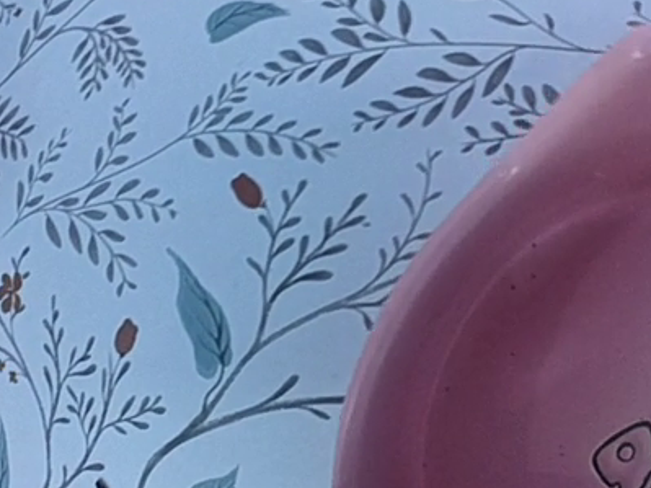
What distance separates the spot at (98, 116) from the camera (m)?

approximately 0.149 meters

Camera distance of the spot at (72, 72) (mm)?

approximately 155 millimeters

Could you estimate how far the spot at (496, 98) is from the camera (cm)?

approximately 11.9 centimeters

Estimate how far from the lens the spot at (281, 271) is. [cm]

approximately 12.9 centimeters

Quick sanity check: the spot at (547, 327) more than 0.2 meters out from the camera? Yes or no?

no

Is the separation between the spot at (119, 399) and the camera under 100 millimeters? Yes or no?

no

